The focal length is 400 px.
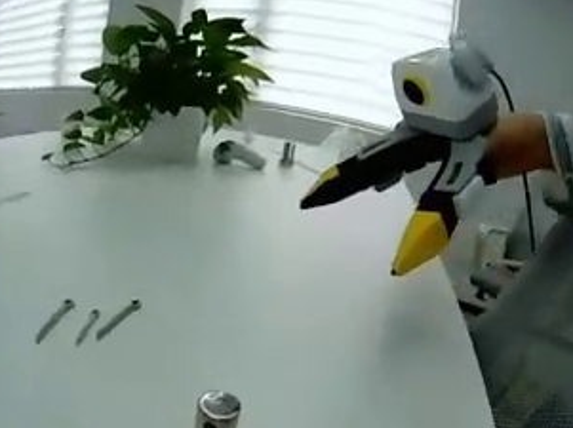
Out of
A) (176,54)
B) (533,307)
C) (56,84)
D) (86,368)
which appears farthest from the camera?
(56,84)

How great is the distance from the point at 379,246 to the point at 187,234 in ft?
0.872

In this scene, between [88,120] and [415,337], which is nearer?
[415,337]

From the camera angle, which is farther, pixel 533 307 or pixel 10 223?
pixel 10 223

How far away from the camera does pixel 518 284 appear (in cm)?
32.9

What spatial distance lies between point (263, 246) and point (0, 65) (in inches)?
157.17

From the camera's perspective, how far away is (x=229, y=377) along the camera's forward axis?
0.219 m

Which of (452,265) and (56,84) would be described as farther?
(56,84)

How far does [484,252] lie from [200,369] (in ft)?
6.659

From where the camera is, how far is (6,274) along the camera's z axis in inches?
10.65

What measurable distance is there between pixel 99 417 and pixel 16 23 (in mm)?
4110

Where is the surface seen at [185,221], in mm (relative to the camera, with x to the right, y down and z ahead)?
(-122, 8, 479)

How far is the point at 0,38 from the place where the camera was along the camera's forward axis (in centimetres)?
295.0

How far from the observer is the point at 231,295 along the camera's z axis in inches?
12.52

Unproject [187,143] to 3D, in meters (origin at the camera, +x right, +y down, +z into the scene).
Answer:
(-0.215, -0.162, 0.877)

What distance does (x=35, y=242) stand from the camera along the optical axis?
0.341 meters

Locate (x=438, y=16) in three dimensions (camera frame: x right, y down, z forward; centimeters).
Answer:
(95.9, -123.4, 213.8)

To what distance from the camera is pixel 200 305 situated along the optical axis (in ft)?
0.964

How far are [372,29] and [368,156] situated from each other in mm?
2234

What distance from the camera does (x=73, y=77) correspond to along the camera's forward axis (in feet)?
9.296

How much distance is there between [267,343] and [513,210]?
2365mm

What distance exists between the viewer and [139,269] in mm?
331

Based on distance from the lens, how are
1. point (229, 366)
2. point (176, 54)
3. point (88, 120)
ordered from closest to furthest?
point (229, 366)
point (88, 120)
point (176, 54)
